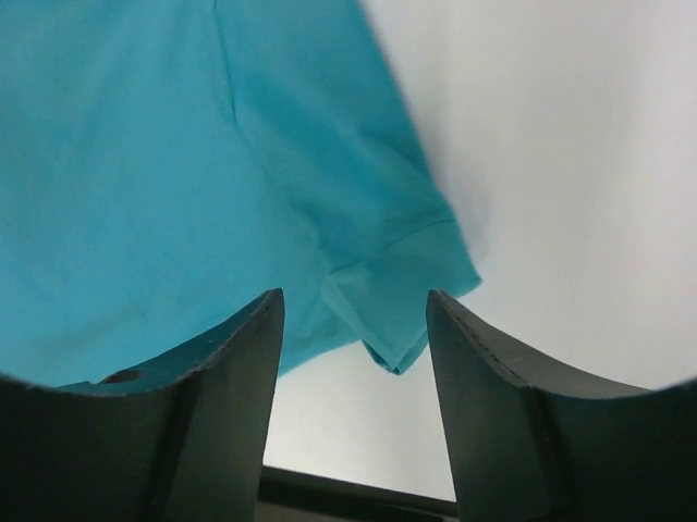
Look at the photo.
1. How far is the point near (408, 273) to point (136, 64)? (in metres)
0.217
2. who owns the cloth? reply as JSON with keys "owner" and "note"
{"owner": null, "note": "can't tell who owns it from the photo"}
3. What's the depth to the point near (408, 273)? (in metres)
0.247
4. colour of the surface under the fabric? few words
white or pale grey
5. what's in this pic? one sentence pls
A teal garment, with what looks like a sleeve, lies on a white surface below two dark gripper fingers.
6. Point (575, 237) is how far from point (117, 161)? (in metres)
0.300
